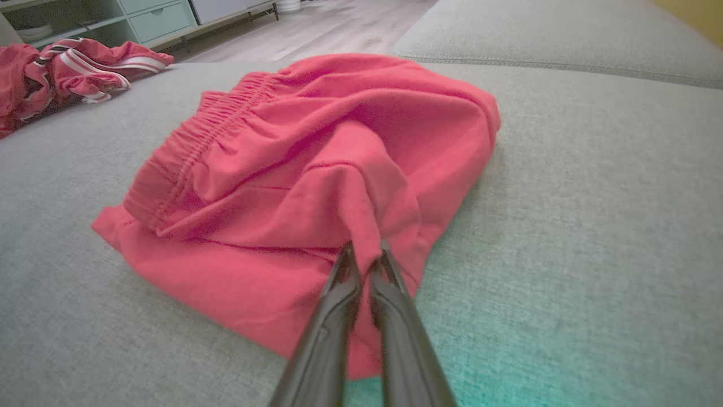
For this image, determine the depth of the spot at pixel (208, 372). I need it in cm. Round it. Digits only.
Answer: 11
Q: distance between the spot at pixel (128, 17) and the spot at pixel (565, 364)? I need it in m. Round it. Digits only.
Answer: 2.34
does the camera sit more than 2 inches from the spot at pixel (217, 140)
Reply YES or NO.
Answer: YES
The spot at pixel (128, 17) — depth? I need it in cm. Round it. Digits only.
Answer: 150
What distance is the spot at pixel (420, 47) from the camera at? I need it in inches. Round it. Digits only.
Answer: 19
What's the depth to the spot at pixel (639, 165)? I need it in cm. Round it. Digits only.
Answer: 15
